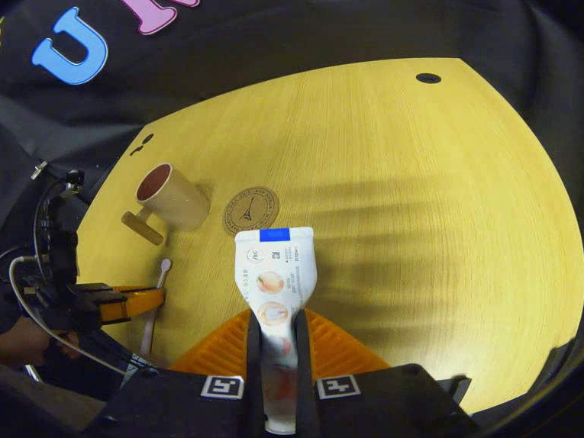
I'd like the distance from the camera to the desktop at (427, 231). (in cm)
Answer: ~24.2 cm
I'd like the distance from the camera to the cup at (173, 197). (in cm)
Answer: ~32.6 cm
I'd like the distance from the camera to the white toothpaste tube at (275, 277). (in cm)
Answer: ~13.3 cm
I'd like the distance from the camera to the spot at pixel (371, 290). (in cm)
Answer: ~23.5 cm
